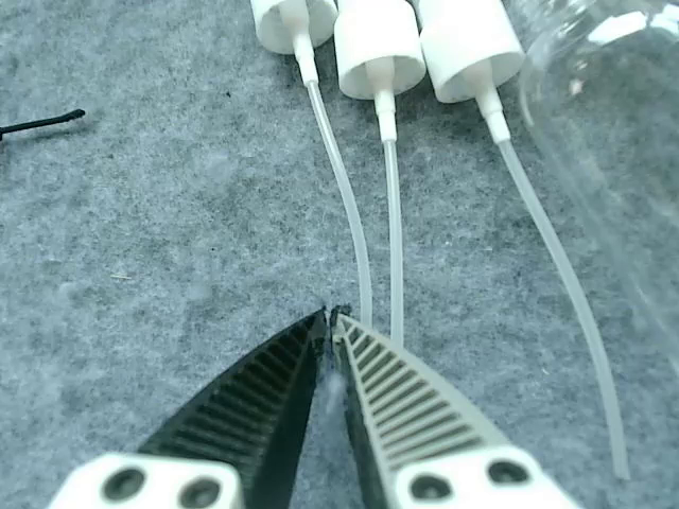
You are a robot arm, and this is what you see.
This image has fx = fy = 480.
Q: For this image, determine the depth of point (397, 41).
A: About 11.8 cm.
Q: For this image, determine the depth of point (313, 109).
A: About 14.2 cm.
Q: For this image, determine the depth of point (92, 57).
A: About 15.7 cm.
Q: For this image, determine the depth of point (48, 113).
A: About 15.9 cm.
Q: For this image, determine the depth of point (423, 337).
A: About 13.3 cm.
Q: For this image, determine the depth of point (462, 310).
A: About 13.1 cm.
